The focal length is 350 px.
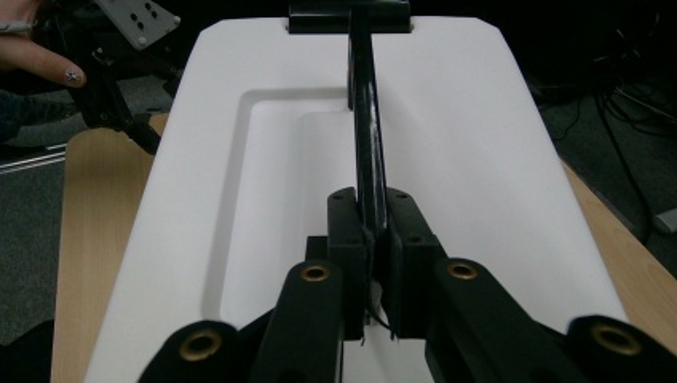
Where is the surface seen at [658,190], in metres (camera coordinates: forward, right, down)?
(1.191, 1.108, -0.001)

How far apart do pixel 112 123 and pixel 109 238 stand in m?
0.135

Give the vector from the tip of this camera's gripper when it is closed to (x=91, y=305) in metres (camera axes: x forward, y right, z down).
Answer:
(0.216, -0.244, 0.103)

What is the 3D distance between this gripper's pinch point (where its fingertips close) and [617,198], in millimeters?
1410

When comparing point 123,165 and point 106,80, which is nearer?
point 106,80

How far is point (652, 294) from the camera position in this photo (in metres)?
0.349

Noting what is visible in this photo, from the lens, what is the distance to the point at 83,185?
40.5cm

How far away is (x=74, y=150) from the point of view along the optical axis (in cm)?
43.3

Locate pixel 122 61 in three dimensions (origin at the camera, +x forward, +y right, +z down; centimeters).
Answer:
(30.9, -19.4, -11.6)

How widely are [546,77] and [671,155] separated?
21.21 inches

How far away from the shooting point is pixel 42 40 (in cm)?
26.4

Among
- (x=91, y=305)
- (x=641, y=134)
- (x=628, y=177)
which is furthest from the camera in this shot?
(x=641, y=134)

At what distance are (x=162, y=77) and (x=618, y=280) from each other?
1.711 feet

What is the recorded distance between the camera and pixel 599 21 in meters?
1.300

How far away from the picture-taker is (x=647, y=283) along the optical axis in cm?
35.5

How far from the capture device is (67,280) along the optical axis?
34.2 centimetres

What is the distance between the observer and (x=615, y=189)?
1189 millimetres

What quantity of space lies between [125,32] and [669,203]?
1.570m

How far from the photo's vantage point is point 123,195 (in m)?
0.400

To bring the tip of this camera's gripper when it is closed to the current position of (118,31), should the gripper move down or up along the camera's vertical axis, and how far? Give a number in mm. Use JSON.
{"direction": "up", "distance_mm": 136}

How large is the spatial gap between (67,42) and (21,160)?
123.8cm

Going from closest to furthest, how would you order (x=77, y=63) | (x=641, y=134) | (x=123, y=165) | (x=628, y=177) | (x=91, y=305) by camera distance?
(x=77, y=63), (x=91, y=305), (x=123, y=165), (x=628, y=177), (x=641, y=134)

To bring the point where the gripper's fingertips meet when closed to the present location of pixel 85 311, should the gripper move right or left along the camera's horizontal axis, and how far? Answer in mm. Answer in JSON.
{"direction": "left", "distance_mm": 247}

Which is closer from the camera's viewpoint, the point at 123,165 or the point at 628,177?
the point at 123,165

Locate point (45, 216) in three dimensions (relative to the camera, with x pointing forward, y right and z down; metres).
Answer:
(1.072, -0.911, 0.078)

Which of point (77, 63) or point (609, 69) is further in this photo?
point (609, 69)

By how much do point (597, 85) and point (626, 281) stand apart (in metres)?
1.512
